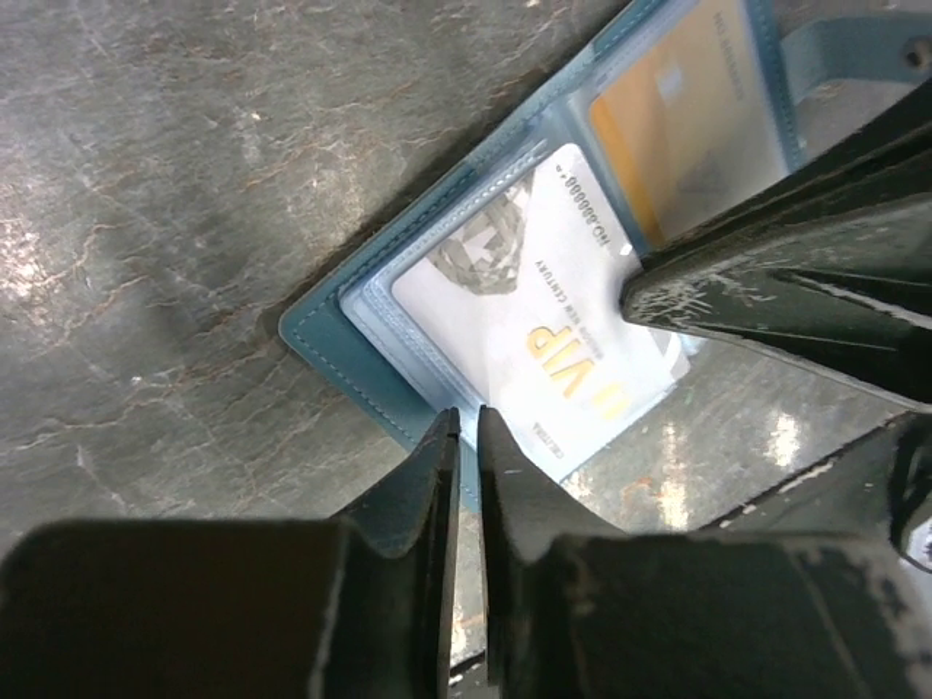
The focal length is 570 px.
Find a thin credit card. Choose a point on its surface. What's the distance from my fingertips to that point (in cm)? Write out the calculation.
Where the fingertips would meet: at (466, 426), depth ≈ 14.9 cm
Thin credit card: at (513, 297), depth ≈ 14.2 cm
Forward = object depth − fingertip depth = 14.2 − 14.9 = -0.7 cm
Right of the fingertips ≈ 1.2 cm
Down from the fingertips ≈ -3.3 cm
Straight-line distance = √(forward² + right² + down²) = √((-0.7)² + 1.2² + (-3.3)²) = 3.6 cm
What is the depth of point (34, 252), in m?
0.105
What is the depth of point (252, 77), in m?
0.112
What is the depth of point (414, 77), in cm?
12.7
